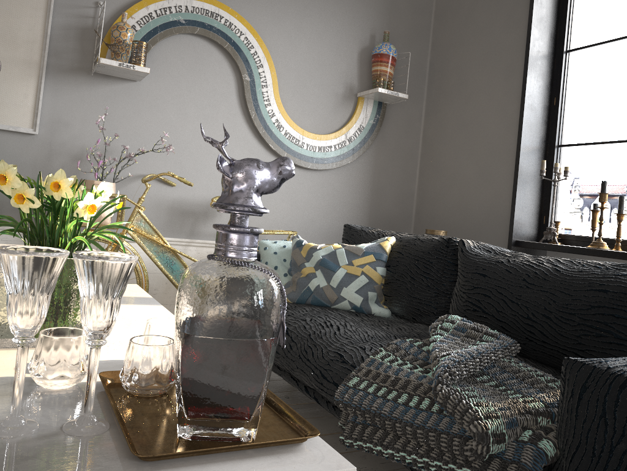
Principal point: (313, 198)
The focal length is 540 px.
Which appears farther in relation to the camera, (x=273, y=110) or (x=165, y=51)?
(x=273, y=110)

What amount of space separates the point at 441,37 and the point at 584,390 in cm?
343

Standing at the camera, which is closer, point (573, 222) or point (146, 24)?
point (146, 24)

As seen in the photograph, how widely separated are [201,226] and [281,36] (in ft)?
4.42

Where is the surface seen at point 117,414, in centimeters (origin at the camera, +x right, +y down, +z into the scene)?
(-26, 29, 72)

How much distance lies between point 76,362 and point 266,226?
2716 mm

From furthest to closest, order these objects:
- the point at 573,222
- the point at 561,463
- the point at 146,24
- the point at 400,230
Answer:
the point at 573,222 > the point at 400,230 > the point at 146,24 > the point at 561,463

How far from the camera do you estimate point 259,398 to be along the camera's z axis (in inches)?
27.6

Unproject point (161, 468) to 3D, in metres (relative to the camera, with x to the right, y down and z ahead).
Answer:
(-0.17, 0.31, 0.62)

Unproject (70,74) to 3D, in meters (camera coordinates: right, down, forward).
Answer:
(-1.33, -0.68, 2.97)

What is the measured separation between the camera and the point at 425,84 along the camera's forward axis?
4.16 m

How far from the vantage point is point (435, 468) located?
1.22 meters

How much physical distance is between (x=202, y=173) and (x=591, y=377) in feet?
8.66

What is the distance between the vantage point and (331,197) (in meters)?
3.78

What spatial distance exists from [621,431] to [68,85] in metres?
2.93

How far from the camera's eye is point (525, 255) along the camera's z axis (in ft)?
6.57

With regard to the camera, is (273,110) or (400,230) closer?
(273,110)

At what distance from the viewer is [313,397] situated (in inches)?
72.8

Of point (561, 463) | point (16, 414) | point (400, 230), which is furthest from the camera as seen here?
point (400, 230)

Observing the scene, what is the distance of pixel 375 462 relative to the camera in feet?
6.06

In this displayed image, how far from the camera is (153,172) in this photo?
3192 mm

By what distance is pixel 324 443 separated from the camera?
0.73 meters

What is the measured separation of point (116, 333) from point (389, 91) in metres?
2.83
